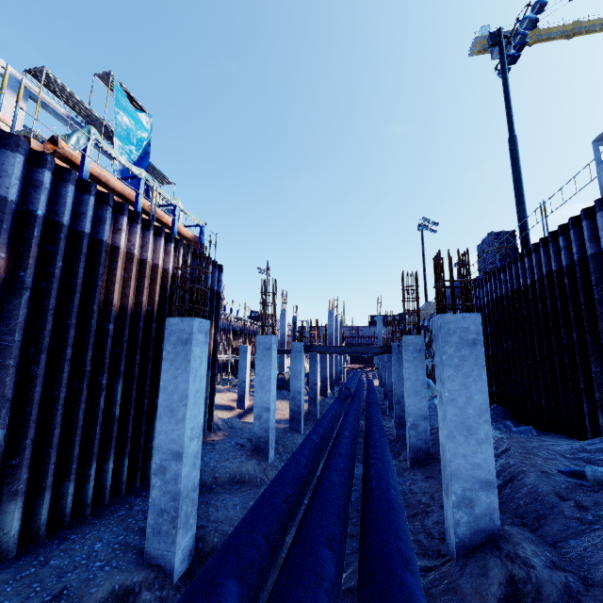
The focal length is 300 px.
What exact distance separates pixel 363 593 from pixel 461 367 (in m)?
3.14

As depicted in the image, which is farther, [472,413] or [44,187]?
[44,187]

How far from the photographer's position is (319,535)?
361 centimetres

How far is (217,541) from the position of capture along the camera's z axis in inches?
231

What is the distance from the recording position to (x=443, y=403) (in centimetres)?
479

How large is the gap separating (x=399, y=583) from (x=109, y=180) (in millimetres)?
10429

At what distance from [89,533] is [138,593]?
2020mm

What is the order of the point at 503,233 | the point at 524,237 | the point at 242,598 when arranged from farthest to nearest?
the point at 503,233 > the point at 524,237 > the point at 242,598

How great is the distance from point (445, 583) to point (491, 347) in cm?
1224

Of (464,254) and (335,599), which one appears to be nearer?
(335,599)

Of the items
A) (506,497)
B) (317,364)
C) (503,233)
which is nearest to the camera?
(506,497)

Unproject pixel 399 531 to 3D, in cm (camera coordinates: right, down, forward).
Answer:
(122, 288, 377)

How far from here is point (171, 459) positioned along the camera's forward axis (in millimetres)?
5398

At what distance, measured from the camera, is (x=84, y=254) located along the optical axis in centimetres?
673

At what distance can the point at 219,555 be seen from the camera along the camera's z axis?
3.25 metres

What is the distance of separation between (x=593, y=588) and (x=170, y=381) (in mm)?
6417

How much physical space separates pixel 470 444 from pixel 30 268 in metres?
8.15

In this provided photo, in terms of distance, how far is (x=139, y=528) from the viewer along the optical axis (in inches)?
243

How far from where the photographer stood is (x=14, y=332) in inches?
212

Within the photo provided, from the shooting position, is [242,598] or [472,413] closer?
[242,598]

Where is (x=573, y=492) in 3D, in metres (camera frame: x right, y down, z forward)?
(4.61, 3.23, 5.11)

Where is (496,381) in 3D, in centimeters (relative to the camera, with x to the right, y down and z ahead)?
(882, 361, 1366)

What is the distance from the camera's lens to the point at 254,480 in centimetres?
875
